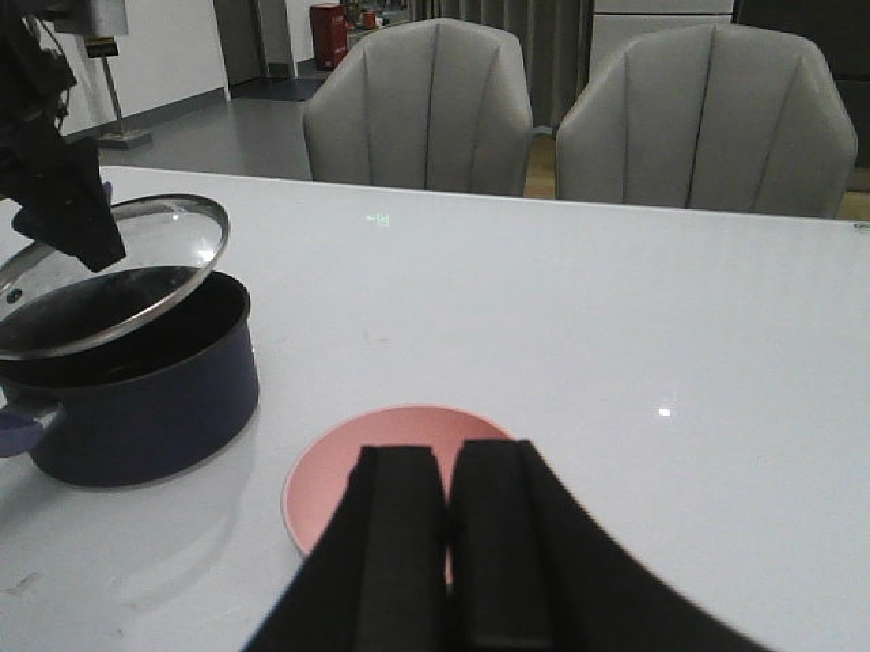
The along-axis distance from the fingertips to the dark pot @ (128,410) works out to 26.1 centimeters.
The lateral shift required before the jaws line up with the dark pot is 18.8 centimeters left.
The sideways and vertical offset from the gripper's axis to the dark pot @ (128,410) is 18.8 centimeters left and 12.9 centimeters down.
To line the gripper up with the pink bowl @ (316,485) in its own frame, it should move 6.9 centimeters left and 15.1 centimeters down.
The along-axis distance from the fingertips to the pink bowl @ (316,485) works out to 21.6 centimeters.
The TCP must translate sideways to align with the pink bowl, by 6.9 centimeters left.
